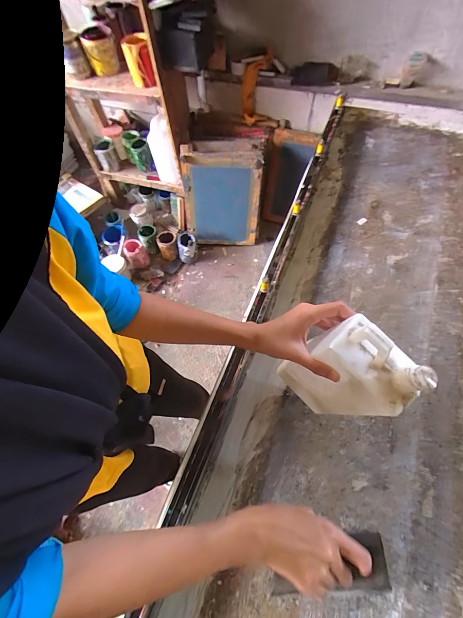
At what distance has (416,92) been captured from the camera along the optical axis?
114.2 centimetres

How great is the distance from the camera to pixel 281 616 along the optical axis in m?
0.366

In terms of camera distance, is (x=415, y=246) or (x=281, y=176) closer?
(x=415, y=246)

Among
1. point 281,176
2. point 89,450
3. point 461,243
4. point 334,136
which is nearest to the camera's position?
point 89,450

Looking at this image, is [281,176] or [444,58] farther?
[281,176]

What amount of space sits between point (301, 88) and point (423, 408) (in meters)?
1.323

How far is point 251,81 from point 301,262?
1104mm

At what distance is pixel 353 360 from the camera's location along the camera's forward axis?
0.291 m

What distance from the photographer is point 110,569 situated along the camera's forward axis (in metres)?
0.281

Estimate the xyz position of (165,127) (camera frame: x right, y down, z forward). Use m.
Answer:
(-0.293, -0.801, 1.293)

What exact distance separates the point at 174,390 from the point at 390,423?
1.651ft

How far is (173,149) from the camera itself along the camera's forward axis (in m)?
1.356

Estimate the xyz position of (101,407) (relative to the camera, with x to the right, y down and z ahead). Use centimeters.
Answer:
(-12.2, 9.1, 27.2)

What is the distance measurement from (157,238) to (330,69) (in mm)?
1067

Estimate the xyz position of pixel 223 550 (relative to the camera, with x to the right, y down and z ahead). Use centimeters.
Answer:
(-0.8, 24.9, 30.1)

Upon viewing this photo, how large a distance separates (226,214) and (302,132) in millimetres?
509

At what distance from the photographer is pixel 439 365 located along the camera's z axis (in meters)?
0.501

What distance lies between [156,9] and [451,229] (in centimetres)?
111.7

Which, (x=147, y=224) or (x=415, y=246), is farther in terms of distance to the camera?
(x=147, y=224)

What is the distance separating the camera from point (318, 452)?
451 mm

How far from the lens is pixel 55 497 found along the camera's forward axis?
23.2cm

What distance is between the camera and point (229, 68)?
1289 mm

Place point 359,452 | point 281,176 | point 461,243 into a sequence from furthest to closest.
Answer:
point 281,176 → point 461,243 → point 359,452
